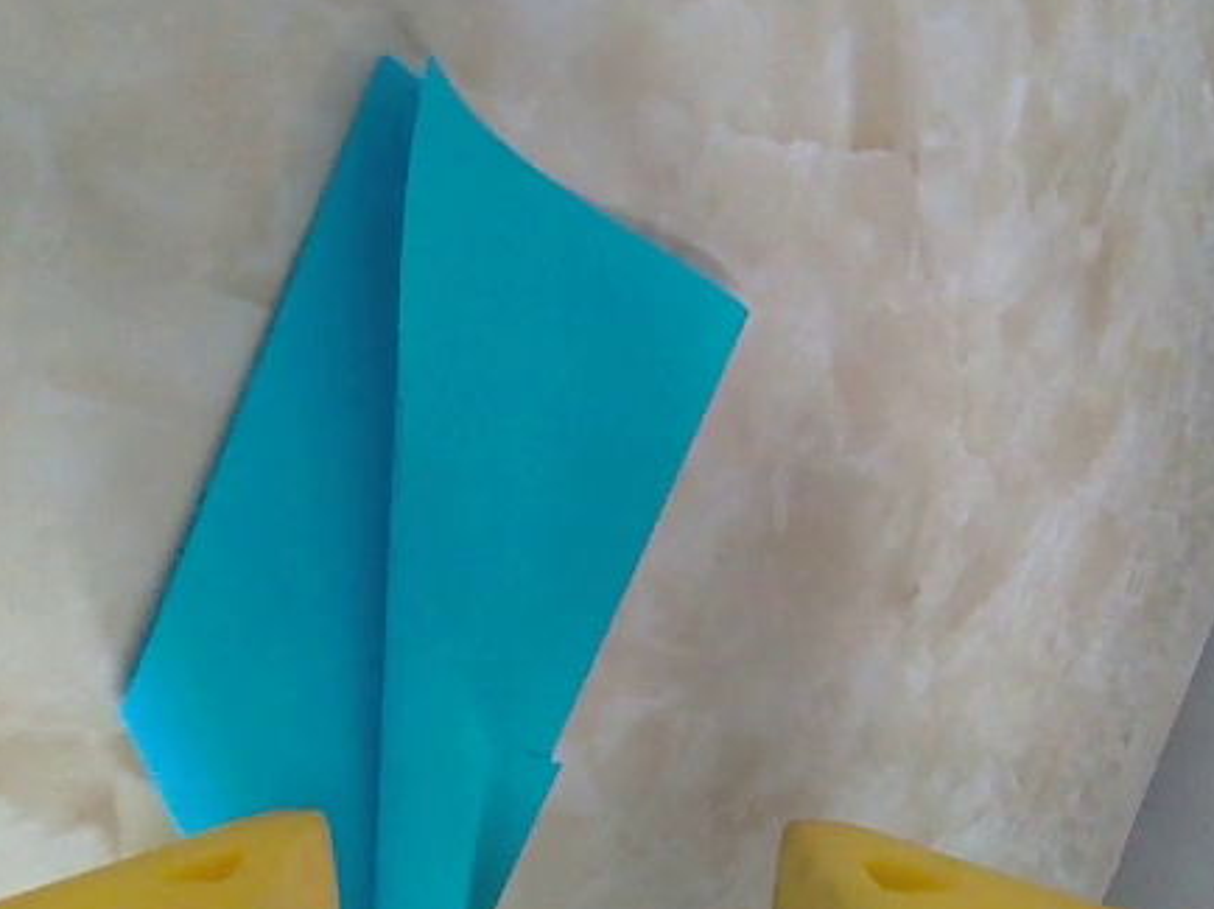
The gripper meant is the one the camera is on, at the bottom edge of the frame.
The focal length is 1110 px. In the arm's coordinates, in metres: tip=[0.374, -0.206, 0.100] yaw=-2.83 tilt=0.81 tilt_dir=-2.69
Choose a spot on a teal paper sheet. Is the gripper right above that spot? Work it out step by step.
Teal paper sheet: pixel (474, 401)
Spot straight below the gripper: (107, 565)
Error right in the image ≈ 0.064 m
Error up in the image ≈ 0.010 m
Image right, in the arm's axes = (cos(yaw), sin(yaw)) = (cos(-2.83), sin(-2.83)) = (-0.952, -0.307)
Image up, in the arm's axes = (-sin(yaw), cos(yaw)) = (0.307, -0.952)
Move = error right × image right + error up × image up = 0.064 × (-0.952, -0.307) + 0.010 × (0.307, -0.952) = (-0.058, -0.029) m
Goal = tip + move = (0.374, -0.206) + (-0.058, -0.029) = (0.316, -0.235) m
Length of the move = √((-0.058)² + (-0.029)²) = 0.065 m
Lined up (within 0.02 m)? 0.065 ≥ 0.02, so no
